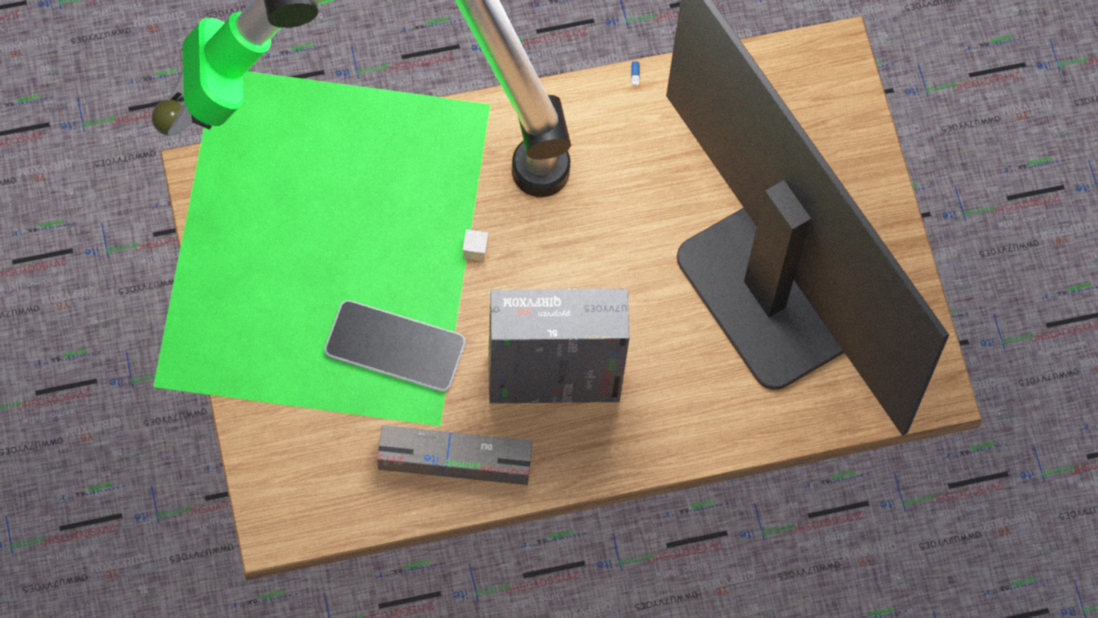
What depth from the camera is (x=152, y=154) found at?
15.389ft

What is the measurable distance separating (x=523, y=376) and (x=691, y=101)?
38.2cm

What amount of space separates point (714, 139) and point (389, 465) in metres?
0.540

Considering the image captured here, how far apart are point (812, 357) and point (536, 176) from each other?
397 mm

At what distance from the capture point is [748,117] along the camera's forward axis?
341.8cm

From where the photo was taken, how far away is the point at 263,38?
10.670 ft

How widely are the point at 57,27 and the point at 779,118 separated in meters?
1.785

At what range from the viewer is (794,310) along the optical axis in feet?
11.964

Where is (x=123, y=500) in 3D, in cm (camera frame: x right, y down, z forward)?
(-62.8, 28.3, 448.2)

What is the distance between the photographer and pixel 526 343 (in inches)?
134.54

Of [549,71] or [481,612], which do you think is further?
[549,71]

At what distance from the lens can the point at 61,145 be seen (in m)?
4.692

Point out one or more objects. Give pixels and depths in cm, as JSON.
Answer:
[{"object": "block", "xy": [475, 245], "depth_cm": 364.6}, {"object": "phone", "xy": [395, 346], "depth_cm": 361.5}]

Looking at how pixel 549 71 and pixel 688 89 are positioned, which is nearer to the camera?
pixel 688 89

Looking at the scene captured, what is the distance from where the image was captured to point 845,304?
3.447m

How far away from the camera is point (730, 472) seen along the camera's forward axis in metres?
3.580

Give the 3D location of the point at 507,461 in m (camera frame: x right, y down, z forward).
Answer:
(-0.049, 0.178, 3.534)

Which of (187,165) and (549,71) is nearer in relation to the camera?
(187,165)
